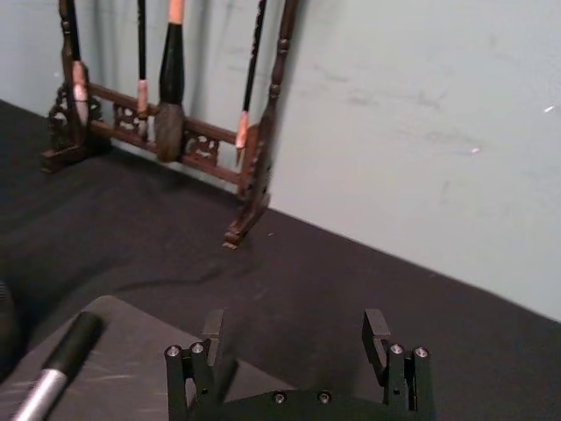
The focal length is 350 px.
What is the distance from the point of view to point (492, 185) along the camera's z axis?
33.4cm

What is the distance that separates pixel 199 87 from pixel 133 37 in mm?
105

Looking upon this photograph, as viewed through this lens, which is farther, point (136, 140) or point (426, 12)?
point (136, 140)

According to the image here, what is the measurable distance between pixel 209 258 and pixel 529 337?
0.331 m

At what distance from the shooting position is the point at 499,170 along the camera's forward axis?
326mm

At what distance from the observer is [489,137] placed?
316 mm

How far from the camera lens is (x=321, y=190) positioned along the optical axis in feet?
1.346

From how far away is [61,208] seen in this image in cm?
37.1

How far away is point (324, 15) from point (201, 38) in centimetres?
14.1

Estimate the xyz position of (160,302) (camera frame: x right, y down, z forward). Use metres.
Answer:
(-0.101, 0.079, 0.295)

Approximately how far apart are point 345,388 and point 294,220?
214 mm

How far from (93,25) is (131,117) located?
0.143m

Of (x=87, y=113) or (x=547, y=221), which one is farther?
(x=87, y=113)

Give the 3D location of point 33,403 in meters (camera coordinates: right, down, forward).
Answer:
(-0.144, 0.113, 0.201)

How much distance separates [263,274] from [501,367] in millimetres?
232

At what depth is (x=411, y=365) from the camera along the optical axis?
134mm

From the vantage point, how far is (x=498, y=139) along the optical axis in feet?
1.029

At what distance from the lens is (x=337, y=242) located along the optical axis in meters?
0.413

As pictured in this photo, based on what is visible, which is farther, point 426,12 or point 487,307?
point 487,307

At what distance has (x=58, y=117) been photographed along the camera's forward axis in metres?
0.407

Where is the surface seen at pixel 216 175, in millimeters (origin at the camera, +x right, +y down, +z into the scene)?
(-70, -39, 388)
